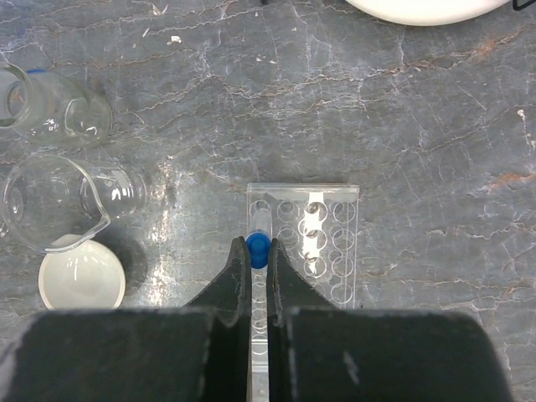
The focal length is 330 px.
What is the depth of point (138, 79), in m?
0.247
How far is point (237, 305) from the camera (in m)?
0.078
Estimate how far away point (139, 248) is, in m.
0.259
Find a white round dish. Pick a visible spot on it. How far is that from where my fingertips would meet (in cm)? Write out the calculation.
Where the fingertips would meet: at (262, 247), depth ≈ 14.9 cm
White round dish: at (82, 276), depth ≈ 24.6 cm
Forward = object depth − fingertip depth = 24.6 − 14.9 = 9.7 cm
Right of the fingertips ≈ -13.7 cm
Down from the fingertips ≈ 3.6 cm
Straight-line distance = √(forward² + right² + down²) = √(9.7² + (-13.7)² + 3.6²) = 17.2 cm
